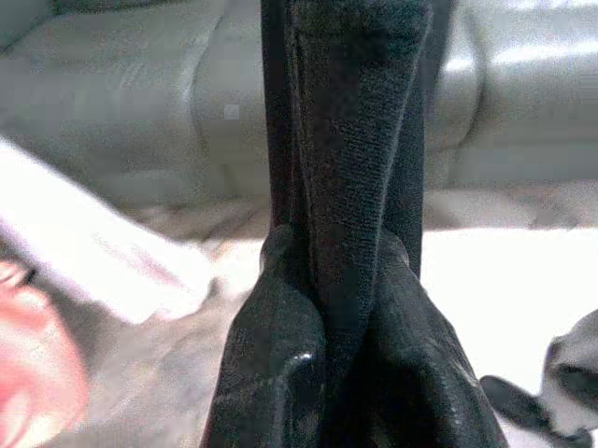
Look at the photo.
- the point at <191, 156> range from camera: 86 centimeters
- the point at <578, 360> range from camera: 42 centimeters
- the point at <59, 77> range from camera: 79 centimeters
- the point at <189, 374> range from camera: 85 centimeters
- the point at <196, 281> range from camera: 90 centimeters
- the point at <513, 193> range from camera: 97 centimeters
